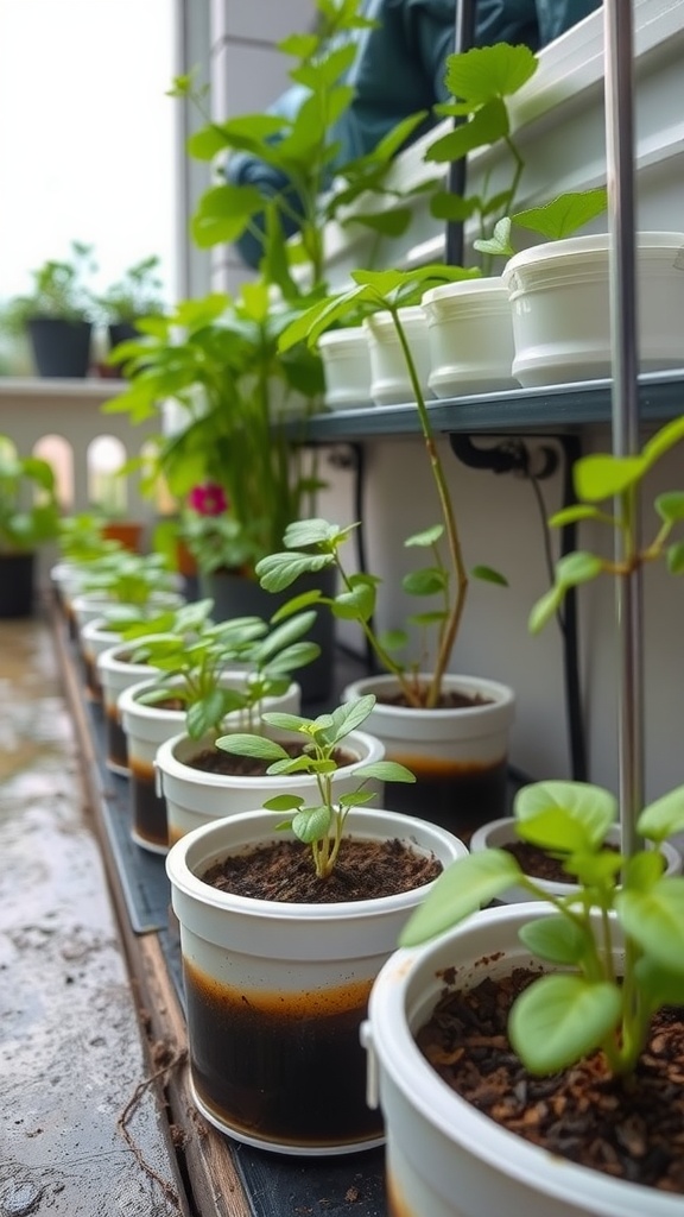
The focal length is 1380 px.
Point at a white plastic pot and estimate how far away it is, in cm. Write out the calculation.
Position in the image: (286, 990)
Opposite edges: (272, 812), (279, 1151)
Span in the image = √((279 − 272)² + (1151 − 812)²) = 339 px
Actual span ≈ 15.2 cm
Distance from the camera = focal length × actual span ÷ span in the image = 1380 × 15.2 ÷ 339 = 61.9 cm
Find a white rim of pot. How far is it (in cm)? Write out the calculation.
Position in the image: (265, 830)
Opposite edges: (168, 869), (466, 852)
Span in the image = √((466 − 168)² + (869 − 852)²) = 298 px
Actual span ≈ 14.9 cm
Distance from the camera = focal length × actual span ÷ span in the image = 1380 × 14.9 ÷ 298 = 69.0 cm
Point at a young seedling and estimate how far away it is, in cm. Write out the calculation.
Position in the image: (324, 773)
Opposite edges: (297, 714), (331, 870)
Span in the image = √((331 − 297)² + (870 − 714)²) = 160 px
Actual span ≈ 7.9 cm
Distance from the camera = focal length × actual span ÷ span in the image = 1380 × 7.9 ÷ 160 = 68.1 cm
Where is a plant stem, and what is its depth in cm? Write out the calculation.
Position in the image: (445, 517)
Opposite edges: (394, 306), (438, 700)
Span in the image = √((438 − 394)² + (700 − 306)²) = 396 px
Actual span ≈ 24.6 cm
Distance from the camera = focal length × actual span ÷ span in the image = 1380 × 24.6 ÷ 396 = 85.7 cm
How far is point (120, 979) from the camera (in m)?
0.847
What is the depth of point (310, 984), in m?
0.616
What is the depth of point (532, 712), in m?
1.085
